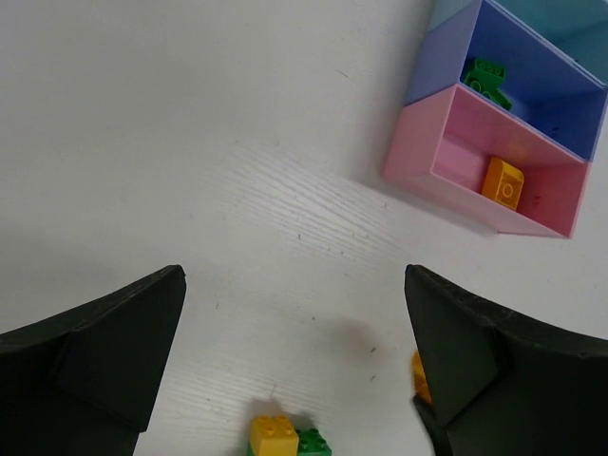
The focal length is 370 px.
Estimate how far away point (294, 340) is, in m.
0.321
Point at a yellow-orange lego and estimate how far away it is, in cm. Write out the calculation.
Position in the image: (503, 182)
Opposite edges: (485, 177), (522, 188)
Apparent size = sqrt((522 - 485)**2 + (188 - 177)**2) = 39 px
Physical size ~ 3.9 cm
Depth = focal length * physical size / apparent size = 370 * 3.9 / 39 = 37.0 cm
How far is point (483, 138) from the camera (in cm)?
35.0
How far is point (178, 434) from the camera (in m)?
0.290
